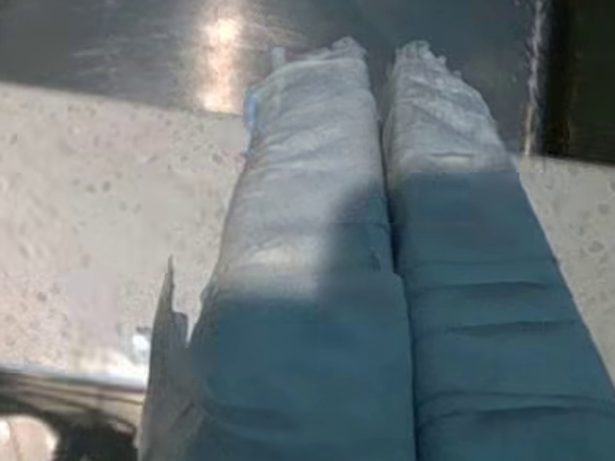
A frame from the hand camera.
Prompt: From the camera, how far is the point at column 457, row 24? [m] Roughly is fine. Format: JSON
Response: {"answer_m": 0.60}

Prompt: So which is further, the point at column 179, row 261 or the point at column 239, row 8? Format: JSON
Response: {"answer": "point at column 239, row 8"}

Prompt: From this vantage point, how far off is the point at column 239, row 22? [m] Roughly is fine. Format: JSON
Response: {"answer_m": 0.60}

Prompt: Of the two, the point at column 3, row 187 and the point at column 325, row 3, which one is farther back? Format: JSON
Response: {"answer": "point at column 325, row 3"}

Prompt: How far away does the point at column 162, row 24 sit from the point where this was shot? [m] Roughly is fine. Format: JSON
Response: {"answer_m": 0.60}

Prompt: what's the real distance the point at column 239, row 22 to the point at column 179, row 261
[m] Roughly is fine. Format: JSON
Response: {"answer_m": 0.29}

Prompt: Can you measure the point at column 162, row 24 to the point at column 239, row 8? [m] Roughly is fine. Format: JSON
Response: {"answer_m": 0.05}

